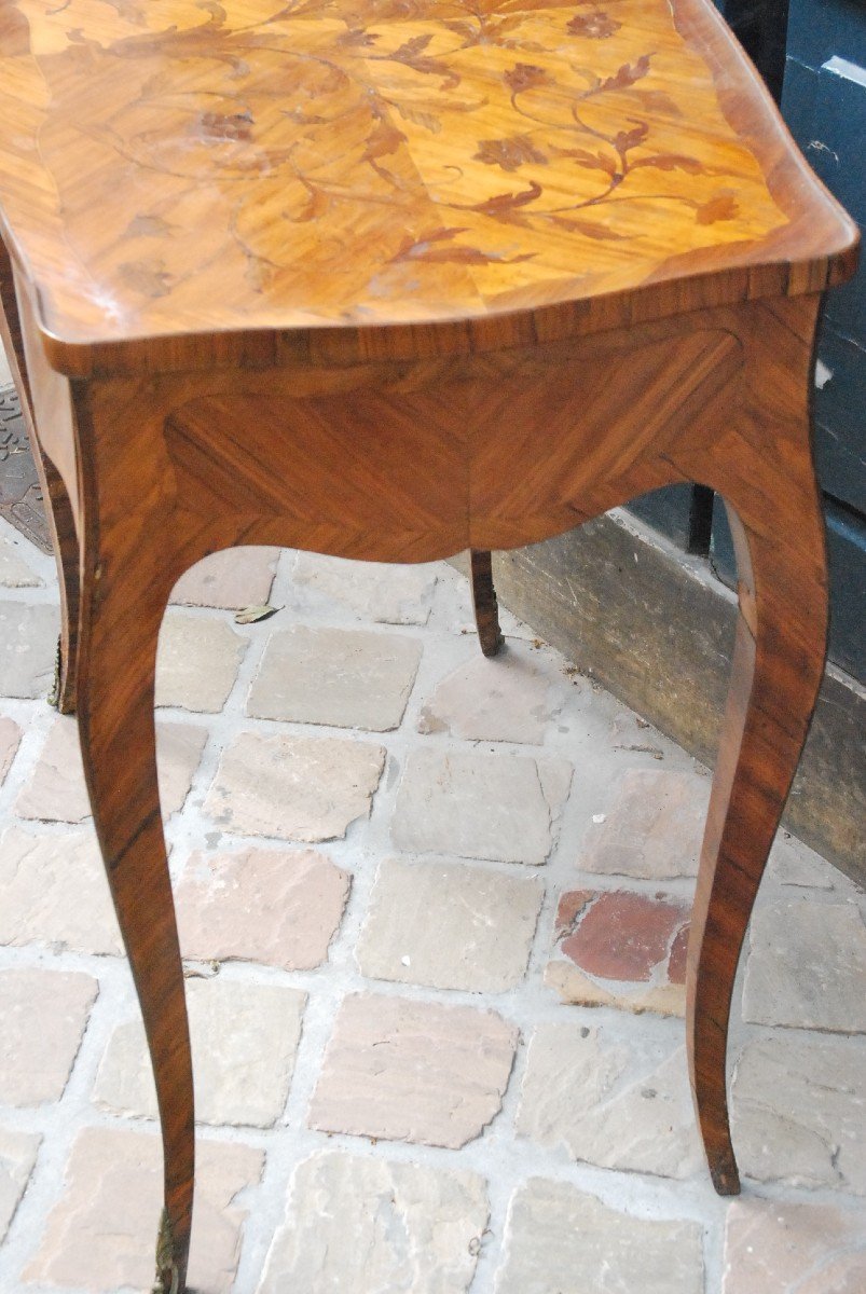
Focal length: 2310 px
Comparing the reddish paving stone at (624,936) with the cabriole leg at (752,745), the nearer to the camera is the cabriole leg.
From the paving stone at (220,1054) to the cabriole leg at (752,745) it is 1.7 ft.
Along the camera's viewing axis, the paving stone at (220,1054) is 5.6 ft out.
As the crow flies, the spot at (260,146) to the reddish paving stone at (624,936) is 2.4 ft.
The camera sees the spot at (260,146) at a depth of 4.5 ft.
